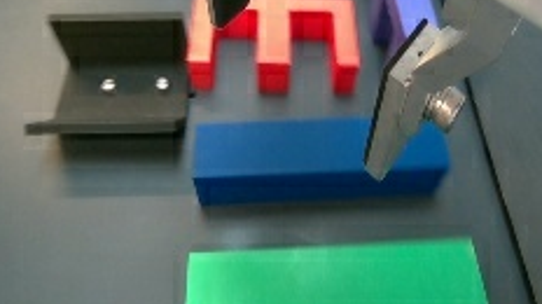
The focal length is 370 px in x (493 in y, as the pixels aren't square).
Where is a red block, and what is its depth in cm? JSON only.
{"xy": [274, 17], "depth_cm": 35.0}
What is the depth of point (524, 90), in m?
0.311
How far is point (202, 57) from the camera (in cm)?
32.9
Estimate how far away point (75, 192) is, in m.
0.305
